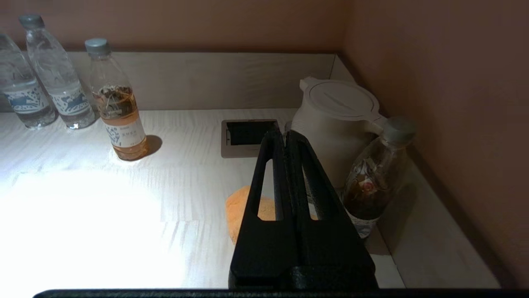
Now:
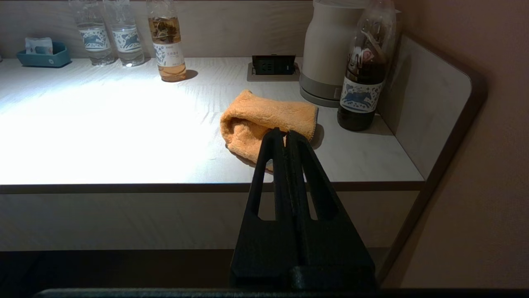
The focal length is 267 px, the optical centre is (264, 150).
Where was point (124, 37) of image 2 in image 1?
[64, 100]
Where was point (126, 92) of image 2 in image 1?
[72, 184]
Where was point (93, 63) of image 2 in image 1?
[26, 121]
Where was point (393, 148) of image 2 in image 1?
[391, 278]
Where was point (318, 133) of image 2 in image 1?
hidden
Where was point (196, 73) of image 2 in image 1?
[159, 141]
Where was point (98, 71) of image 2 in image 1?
[35, 140]
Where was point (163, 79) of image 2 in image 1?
[119, 157]
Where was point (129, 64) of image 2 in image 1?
[74, 126]
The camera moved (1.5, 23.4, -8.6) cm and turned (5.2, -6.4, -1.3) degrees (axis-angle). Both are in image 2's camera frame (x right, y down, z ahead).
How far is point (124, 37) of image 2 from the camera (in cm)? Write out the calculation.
Same point in image 1: (64, 100)
Lens distortion: small
With the camera's turn undone = (64, 100) rotated by (-5.2, 6.4, 1.3) degrees = (110, 124)
Shift in y = 124 − 37 = 87 px
Pixels from centre = 124 − 150 = -26 px
Depth = (focal length × move down − pixels from centre × move ahead) ÷ shift = (267 × 23.4 − (-26) × (-8.6)) ÷ 87 = (6247.8 − 223.6) ÷ 87 = 6024.2 ÷ 87 = 69.2 cm
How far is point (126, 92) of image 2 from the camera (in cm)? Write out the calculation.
Same point in image 1: (72, 184)
Lens distortion: small
With the camera's turn undone = (72, 184) rotated by (-5.2, 6.4, 1.3) degrees = (111, 202)
Shift in y = 202 − 92 = 110 px
Pixels from centre = 202 − 150 = 52 px
Depth = (focal length × move down − pixels from centre × move ahead) ÷ shift = (267 × 23.4 − 52 × (-8.6)) ÷ 110 = (6247.8 − (-447.2)) ÷ 110 = 6695 ÷ 110 = 60.9 cm
